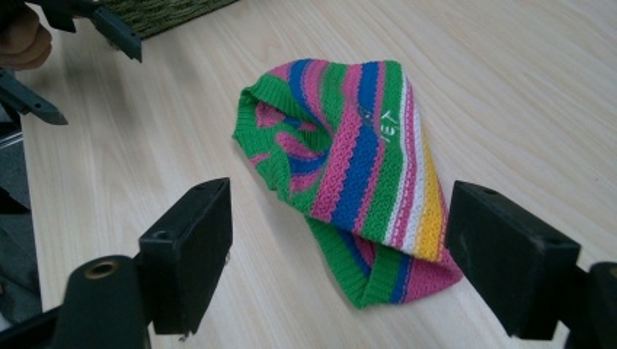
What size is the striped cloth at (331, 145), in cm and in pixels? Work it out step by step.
Real span ≈ 18.6 cm
Endpoints: (307, 60), (377, 302)
Span in the image = sqrt((377 - 307)^2 + (302 - 60)^2) = 252 px
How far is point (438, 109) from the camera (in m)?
0.263
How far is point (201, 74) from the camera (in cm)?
31.2
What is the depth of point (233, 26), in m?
0.339
